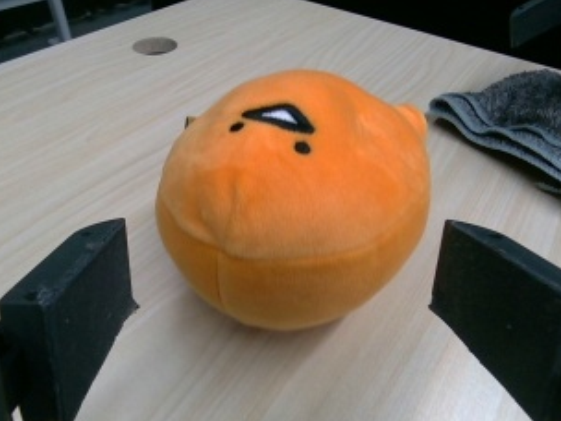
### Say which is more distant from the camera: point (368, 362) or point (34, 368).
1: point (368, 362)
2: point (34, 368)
1

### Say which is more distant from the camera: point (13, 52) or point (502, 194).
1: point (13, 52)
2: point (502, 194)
1

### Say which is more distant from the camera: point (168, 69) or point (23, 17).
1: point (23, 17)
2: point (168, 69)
1

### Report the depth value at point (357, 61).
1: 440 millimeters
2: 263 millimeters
1

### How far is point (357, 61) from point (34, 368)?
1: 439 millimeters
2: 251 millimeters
1

